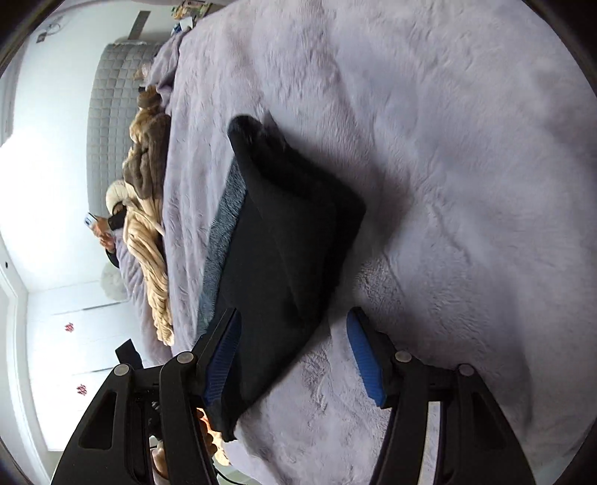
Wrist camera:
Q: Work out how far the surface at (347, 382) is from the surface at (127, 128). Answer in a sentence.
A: It comes to 186.1 centimetres.
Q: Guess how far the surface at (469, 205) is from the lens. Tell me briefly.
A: Close to 6.5 centimetres.
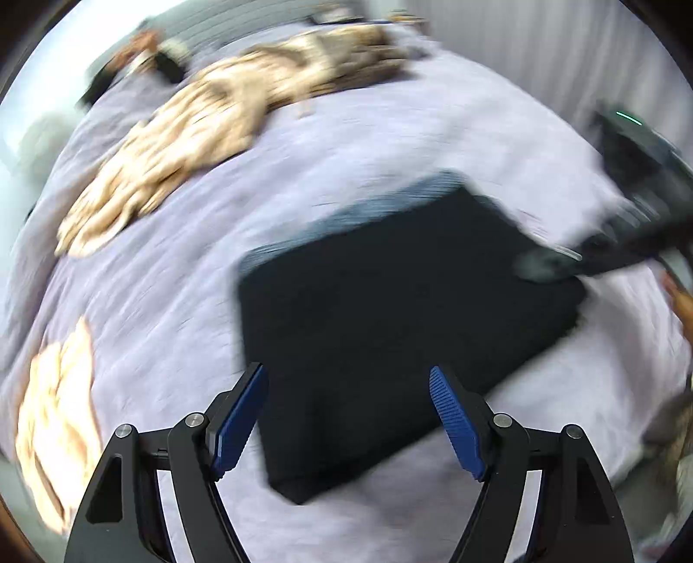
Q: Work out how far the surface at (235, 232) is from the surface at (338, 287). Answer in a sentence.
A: It comes to 17.6 centimetres.
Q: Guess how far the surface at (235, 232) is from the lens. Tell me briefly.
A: Close to 33.6 centimetres.
